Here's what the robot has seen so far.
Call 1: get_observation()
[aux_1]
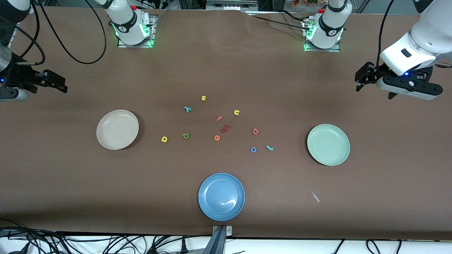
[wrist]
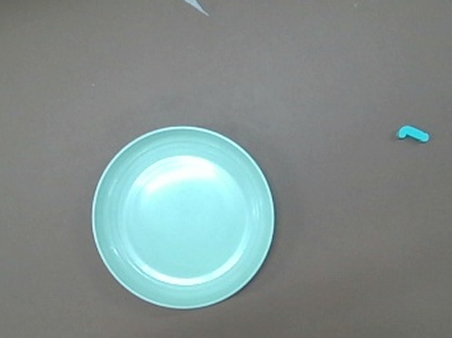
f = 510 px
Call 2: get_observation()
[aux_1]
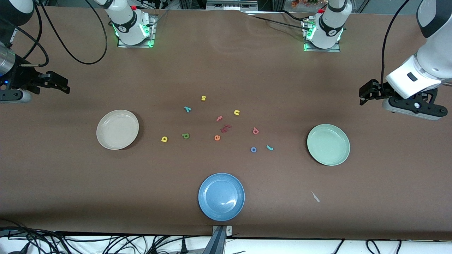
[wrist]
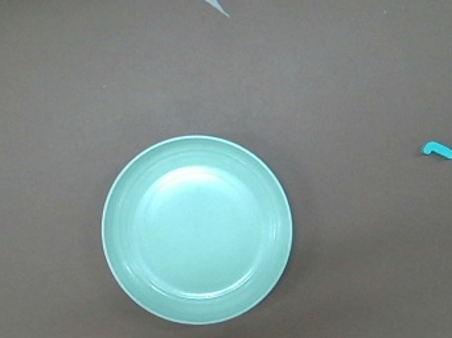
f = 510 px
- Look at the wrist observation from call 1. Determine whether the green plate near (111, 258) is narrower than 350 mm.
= yes
